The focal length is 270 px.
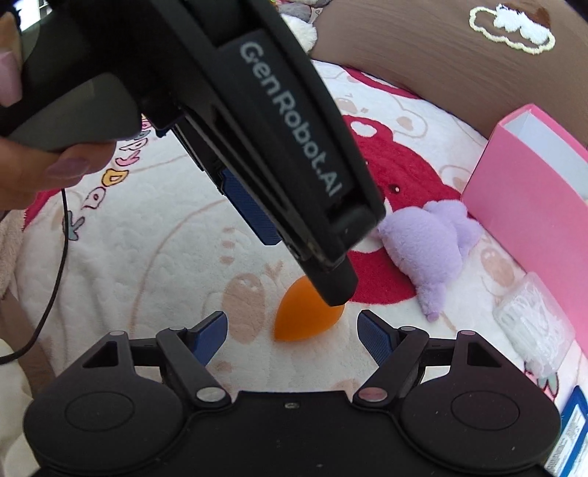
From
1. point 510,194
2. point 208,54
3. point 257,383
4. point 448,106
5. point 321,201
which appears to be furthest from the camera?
point 448,106

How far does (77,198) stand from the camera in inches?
9.56

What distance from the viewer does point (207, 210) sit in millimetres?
241

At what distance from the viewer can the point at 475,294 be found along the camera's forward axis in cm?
20.6

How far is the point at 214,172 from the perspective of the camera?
0.136 m

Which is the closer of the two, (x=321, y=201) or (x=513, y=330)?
(x=321, y=201)

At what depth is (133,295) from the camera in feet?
0.610

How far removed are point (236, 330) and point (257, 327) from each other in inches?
0.58

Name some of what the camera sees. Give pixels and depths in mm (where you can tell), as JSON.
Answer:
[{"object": "brown cushion", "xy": [441, 65], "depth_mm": 319}, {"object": "sponge", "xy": [305, 315], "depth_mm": 172}, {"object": "cable", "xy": [65, 246]}]

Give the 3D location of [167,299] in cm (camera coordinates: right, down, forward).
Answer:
(-9.2, 3.4, 18.8)

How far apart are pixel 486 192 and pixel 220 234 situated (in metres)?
0.261

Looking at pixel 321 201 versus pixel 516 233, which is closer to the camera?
pixel 321 201

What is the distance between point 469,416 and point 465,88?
473 millimetres

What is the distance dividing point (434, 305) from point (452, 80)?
38.2 cm

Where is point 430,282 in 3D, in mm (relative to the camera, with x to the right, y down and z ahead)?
(107, 22, 192)

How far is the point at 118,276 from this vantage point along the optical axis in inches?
7.64

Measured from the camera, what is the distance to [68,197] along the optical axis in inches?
9.61

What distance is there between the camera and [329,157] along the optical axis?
0.170 ft
